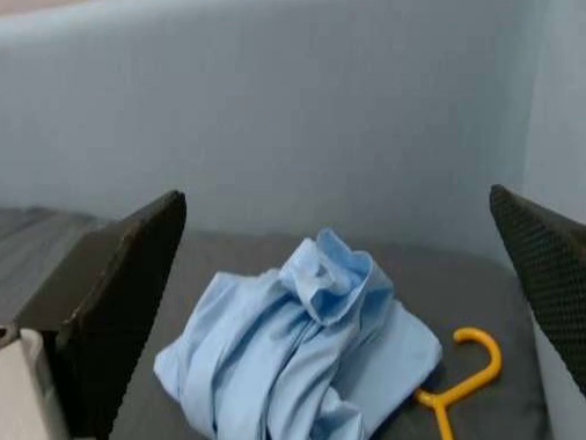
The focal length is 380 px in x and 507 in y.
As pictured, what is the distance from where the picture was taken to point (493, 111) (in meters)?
0.519

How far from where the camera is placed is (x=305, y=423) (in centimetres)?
36.2

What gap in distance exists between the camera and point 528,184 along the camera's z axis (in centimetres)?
50.7

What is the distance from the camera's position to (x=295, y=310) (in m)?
0.413

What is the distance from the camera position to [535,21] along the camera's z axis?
1.506 ft

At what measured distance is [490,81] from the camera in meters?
0.508

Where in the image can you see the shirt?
(300, 349)

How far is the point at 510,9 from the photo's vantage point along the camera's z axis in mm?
469
